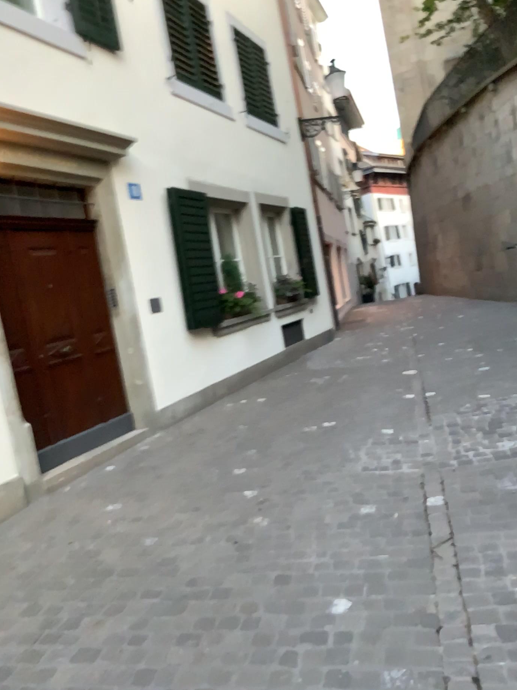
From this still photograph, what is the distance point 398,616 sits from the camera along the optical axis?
7.57 feet

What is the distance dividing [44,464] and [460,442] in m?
3.07

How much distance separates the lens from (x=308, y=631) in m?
2.30

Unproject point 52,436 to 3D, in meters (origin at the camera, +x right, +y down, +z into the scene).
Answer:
(-1.62, 0.72, 4.74)

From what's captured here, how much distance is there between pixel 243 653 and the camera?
2220mm

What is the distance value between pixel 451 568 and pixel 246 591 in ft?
2.91

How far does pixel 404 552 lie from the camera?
2.80 metres

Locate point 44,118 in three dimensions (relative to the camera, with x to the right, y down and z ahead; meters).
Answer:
(-1.58, -1.67, 4.42)

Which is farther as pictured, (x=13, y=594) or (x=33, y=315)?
(x=33, y=315)

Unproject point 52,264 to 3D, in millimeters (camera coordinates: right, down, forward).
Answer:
(-1662, -645, 4844)

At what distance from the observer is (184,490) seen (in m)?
3.98

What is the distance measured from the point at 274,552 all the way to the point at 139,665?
2.98 ft

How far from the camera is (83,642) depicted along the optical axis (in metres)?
2.42

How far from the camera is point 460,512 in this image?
10.2 feet

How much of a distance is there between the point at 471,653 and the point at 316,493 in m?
1.66

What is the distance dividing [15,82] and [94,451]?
290 centimetres

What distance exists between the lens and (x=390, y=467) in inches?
155

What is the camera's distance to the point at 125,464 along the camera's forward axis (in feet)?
15.2

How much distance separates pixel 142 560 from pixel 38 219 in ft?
9.59
